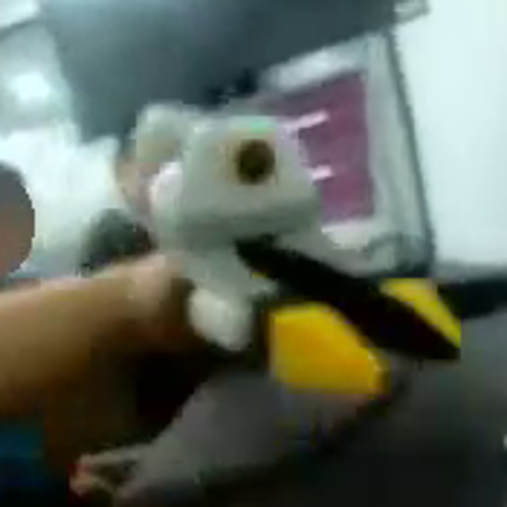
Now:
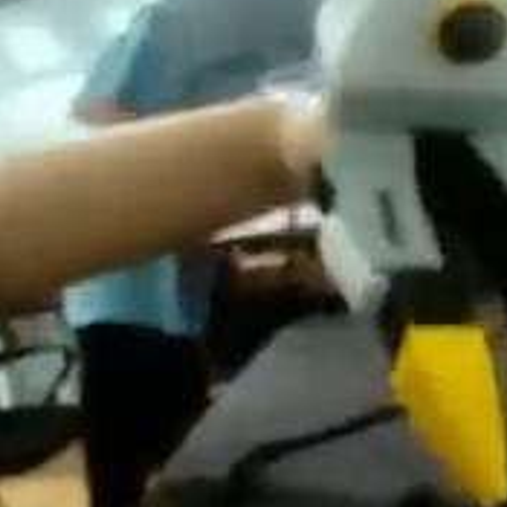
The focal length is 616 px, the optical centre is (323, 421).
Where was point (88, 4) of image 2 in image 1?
out of view
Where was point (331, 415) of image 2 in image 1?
[248, 470]
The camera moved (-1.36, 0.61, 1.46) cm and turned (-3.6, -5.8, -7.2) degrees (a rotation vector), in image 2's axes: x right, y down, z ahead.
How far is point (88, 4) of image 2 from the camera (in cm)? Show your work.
In image 1: out of view, so can't triangulate
Estimated depth ~ 233.5 cm
